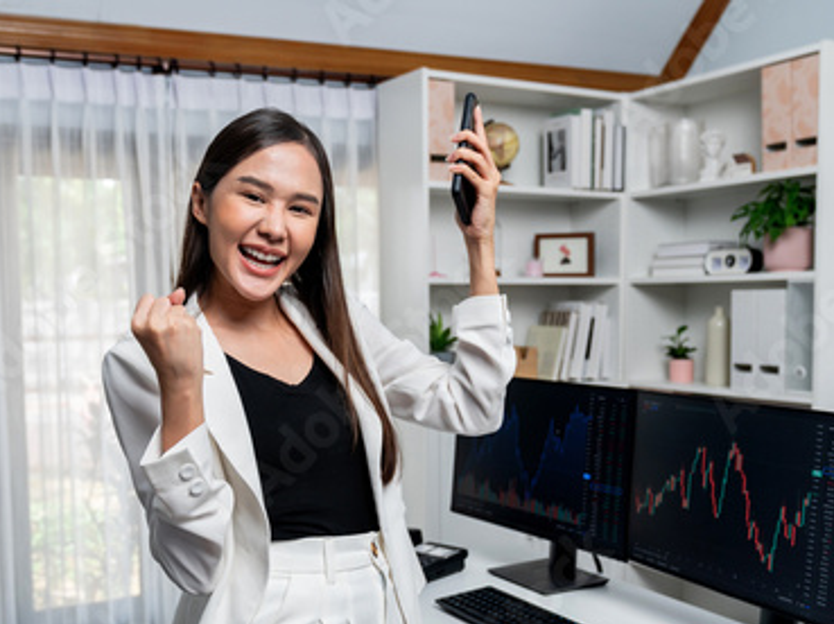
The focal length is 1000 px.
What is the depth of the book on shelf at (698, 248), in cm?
343.7
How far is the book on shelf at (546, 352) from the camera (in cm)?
359.4
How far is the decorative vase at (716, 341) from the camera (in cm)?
340.0
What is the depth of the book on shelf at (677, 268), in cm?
348.2
